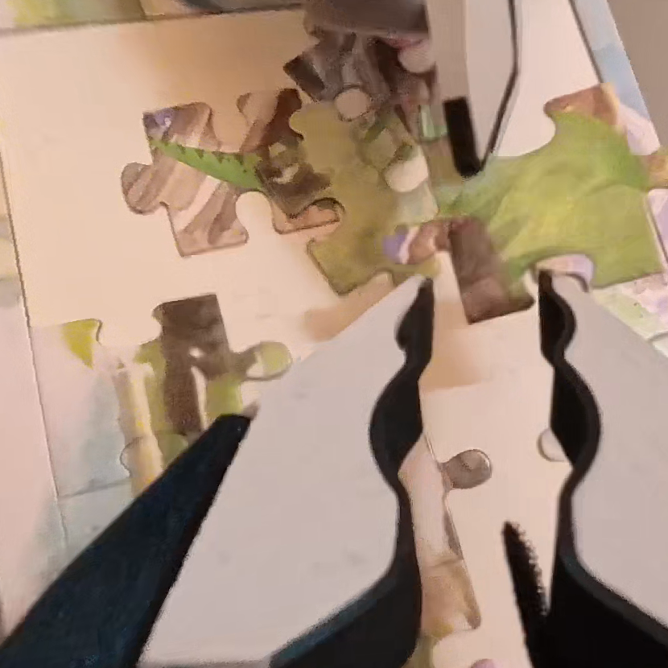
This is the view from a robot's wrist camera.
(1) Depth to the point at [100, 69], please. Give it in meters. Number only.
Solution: 0.218
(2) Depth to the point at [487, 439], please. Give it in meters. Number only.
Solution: 0.185
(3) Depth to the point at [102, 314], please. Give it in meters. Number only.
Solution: 0.198
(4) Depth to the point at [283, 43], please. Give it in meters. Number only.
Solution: 0.220
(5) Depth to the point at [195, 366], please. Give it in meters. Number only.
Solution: 0.193
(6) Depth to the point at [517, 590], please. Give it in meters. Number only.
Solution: 0.173
